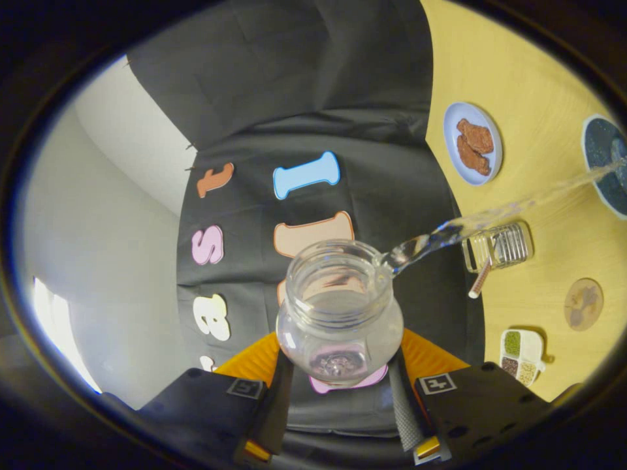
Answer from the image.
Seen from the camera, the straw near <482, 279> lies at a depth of 248 mm.
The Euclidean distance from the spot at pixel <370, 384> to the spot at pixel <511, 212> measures 699 mm.
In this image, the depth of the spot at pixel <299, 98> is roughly 807 mm.
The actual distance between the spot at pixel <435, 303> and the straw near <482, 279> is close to 360 mm.
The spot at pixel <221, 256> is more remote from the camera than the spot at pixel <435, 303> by 343 mm.
